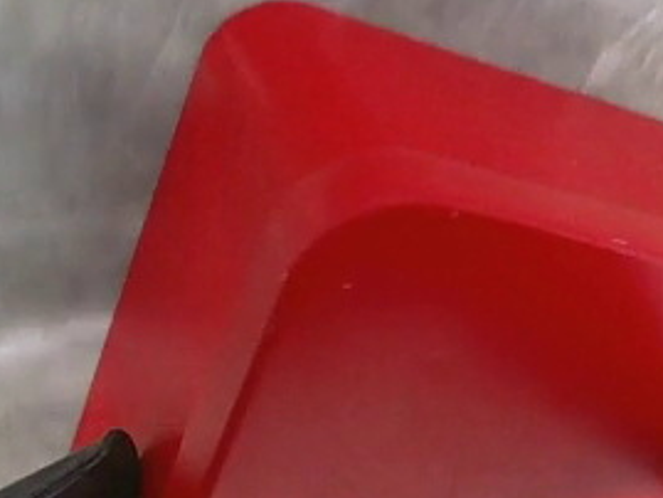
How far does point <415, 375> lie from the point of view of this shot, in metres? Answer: Around 0.109 m
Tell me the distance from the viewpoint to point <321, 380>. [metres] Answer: Around 0.106 m
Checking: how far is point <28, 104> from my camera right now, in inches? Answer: Around 5.9 in
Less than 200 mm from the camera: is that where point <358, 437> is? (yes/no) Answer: Yes
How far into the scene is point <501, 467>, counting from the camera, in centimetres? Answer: Around 12.3 cm
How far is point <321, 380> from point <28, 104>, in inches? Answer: Around 2.8 in
